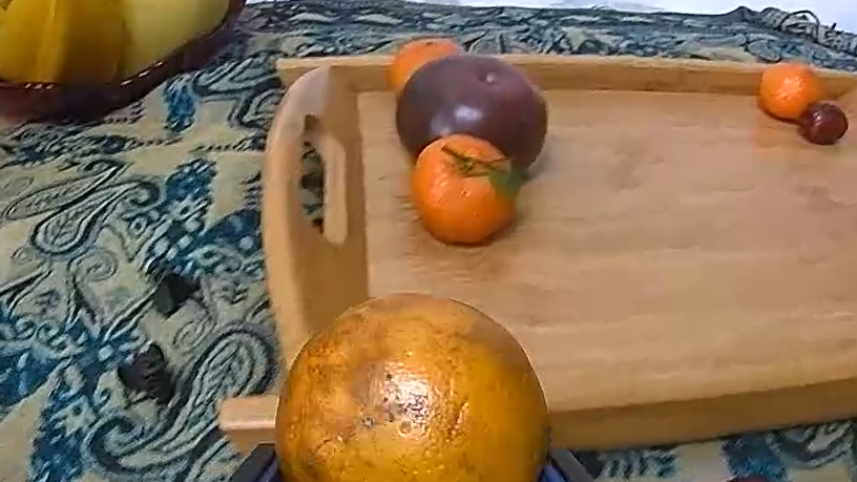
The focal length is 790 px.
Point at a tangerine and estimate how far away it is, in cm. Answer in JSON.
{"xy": [467, 184], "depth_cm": 28.6}
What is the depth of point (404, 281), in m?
0.283
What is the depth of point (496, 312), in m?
0.271
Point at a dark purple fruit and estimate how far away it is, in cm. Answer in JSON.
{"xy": [461, 93], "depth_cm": 31.7}
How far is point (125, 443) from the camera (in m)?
0.235
